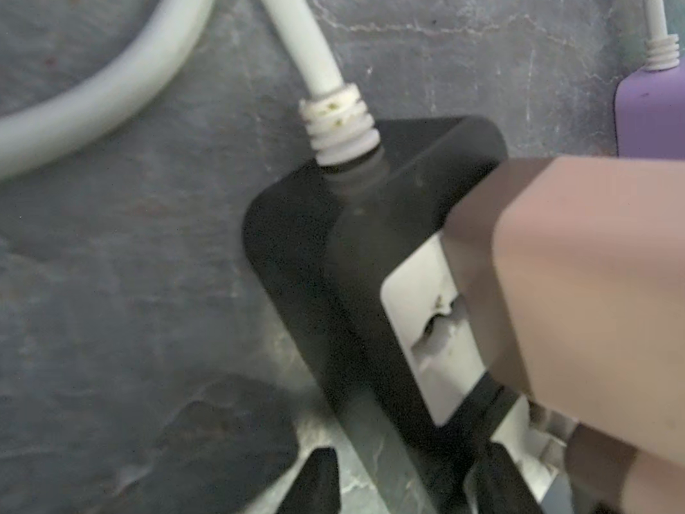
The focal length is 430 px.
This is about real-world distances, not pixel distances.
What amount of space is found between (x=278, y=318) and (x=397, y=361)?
3.2cm

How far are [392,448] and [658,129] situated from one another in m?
0.16

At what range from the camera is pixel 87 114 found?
0.07m

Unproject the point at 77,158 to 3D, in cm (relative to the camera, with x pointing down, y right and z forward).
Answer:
(-1.5, -4.2, 7.4)

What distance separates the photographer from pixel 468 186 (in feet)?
0.27

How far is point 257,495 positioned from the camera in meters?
0.10

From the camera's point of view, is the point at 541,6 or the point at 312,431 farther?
the point at 541,6

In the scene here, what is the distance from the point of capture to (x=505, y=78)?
0.422 ft

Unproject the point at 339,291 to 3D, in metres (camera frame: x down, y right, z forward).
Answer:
(0.005, 0.000, 0.069)

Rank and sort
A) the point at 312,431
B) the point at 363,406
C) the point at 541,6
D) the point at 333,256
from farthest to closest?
the point at 541,6, the point at 312,431, the point at 363,406, the point at 333,256

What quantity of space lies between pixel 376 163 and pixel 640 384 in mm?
53

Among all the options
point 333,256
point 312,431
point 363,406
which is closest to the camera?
point 333,256

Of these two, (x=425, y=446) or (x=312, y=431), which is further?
(x=312, y=431)

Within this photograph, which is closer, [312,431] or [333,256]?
[333,256]

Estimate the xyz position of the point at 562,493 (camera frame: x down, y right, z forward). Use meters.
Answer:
(0.064, 0.064, 0.123)

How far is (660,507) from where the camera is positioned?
0.234 ft

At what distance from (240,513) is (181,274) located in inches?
2.04

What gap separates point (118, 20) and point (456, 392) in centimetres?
8.7

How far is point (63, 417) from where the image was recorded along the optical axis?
0.08 meters

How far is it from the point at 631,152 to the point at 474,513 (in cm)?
15.7

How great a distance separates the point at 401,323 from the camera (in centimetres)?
7.7

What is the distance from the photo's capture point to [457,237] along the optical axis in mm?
75

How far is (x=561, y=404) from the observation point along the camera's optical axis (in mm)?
77
